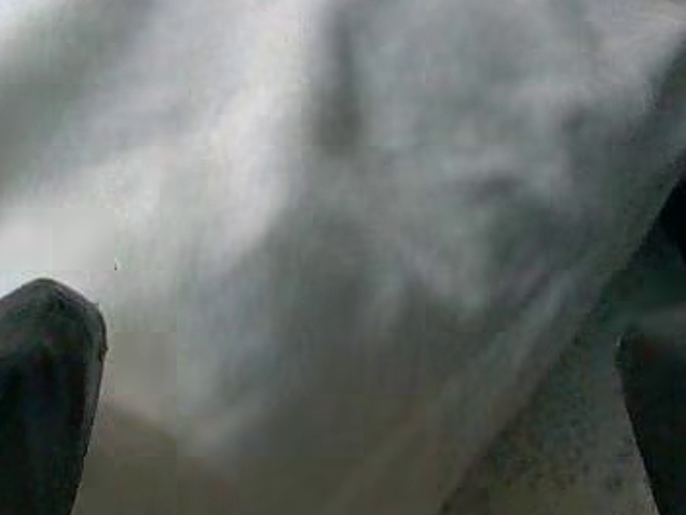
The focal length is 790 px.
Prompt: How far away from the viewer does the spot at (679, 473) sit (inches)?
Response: The camera sees the spot at (679, 473) at a depth of 3.5 inches.

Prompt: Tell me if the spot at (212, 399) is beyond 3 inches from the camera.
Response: Yes.

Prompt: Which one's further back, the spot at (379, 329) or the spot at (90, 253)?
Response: Depth comparison of the spot at (379, 329) and the spot at (90, 253): the farther is the spot at (379, 329).

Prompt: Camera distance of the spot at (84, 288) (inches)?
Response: From the viewpoint of this photo, the spot at (84, 288) is 4.5 inches away.

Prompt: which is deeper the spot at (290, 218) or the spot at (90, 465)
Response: Comparing the spot at (90, 465) and the spot at (290, 218), the more distant object is the spot at (290, 218).

